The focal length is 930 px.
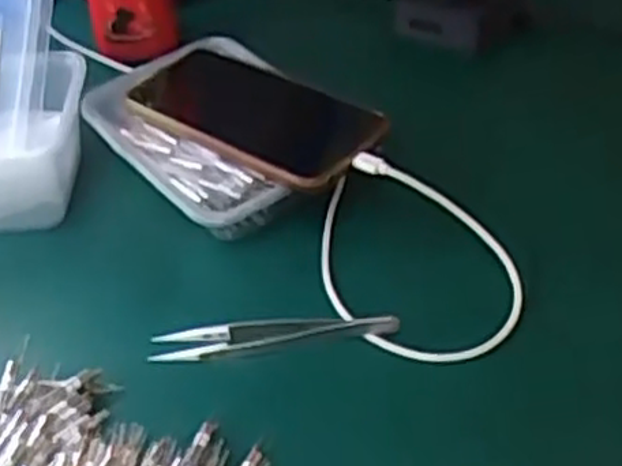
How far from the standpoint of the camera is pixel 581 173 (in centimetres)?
72.3

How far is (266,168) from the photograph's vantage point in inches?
20.53

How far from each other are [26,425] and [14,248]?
0.17 m

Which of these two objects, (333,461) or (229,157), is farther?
(229,157)

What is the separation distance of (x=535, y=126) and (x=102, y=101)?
32.5 centimetres

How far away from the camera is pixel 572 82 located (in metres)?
0.71

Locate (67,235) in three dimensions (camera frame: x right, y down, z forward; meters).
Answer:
(-0.153, 0.001, 0.577)

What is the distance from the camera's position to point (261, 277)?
558 millimetres

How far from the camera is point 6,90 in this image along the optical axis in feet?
1.96

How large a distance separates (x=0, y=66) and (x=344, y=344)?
0.30 meters

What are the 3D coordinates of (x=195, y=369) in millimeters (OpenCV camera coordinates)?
(-58, 69, 469)

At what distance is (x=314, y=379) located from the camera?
1.493 ft

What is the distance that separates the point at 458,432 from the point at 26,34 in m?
0.38

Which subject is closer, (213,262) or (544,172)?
(213,262)

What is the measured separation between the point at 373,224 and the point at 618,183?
0.28 meters

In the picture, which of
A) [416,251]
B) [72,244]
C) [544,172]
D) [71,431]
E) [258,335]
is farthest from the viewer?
[544,172]

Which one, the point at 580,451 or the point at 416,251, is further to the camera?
the point at 416,251

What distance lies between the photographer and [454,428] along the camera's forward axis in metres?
0.45

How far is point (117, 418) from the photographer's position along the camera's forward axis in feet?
1.44

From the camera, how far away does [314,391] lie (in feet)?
1.48

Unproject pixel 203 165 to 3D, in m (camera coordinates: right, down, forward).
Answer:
(-0.063, -0.040, 0.547)

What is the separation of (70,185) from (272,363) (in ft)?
0.63

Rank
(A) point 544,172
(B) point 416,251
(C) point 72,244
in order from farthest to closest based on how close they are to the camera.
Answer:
(A) point 544,172 > (C) point 72,244 > (B) point 416,251
